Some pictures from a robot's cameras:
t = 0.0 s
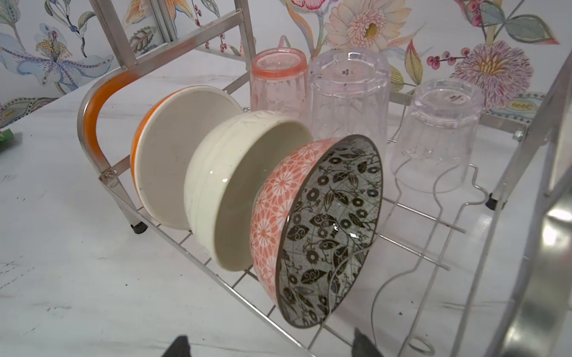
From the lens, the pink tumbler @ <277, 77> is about 27.0 cm away.
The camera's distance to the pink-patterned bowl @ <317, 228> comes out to 23.5 cm.
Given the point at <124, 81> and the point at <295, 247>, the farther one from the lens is the point at <124, 81>.
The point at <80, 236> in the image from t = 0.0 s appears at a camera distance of 32.4 cm.
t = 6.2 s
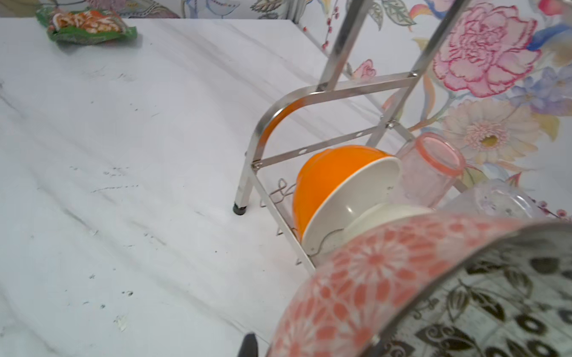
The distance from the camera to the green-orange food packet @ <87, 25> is 44.7 cm.
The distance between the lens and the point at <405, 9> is 57.7 cm.
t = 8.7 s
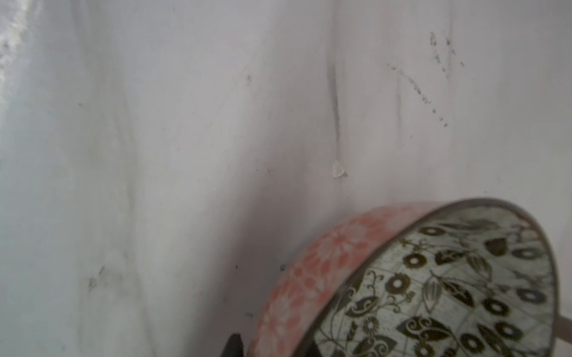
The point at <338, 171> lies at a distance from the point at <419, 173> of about 5.0 cm.
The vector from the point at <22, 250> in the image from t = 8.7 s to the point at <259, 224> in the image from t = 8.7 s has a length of 7.5 cm.
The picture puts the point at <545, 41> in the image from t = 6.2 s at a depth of 43.3 cm.
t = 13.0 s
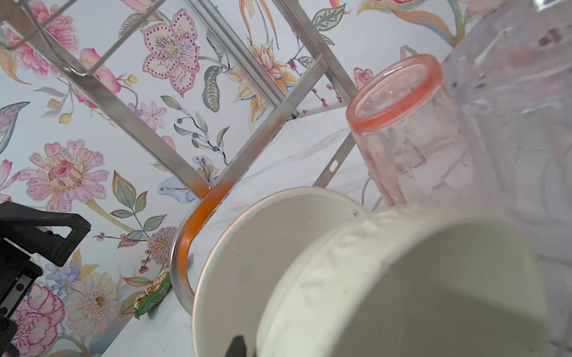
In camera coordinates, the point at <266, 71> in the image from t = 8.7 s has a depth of 10.6 cm.
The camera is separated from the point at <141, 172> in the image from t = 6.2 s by 34.5 cm.
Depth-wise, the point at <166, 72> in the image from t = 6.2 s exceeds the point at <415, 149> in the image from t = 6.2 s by 16.3 cm.
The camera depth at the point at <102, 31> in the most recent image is 59.5 cm.
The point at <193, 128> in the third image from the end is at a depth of 41.8 cm.
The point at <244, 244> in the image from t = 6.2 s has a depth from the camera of 32.7 cm.
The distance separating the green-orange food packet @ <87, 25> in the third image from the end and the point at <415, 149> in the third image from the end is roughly 51.8 cm.
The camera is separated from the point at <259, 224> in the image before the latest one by 11.3 cm.
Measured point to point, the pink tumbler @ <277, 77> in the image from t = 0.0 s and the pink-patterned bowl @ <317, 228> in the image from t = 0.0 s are 13.5 cm apart.
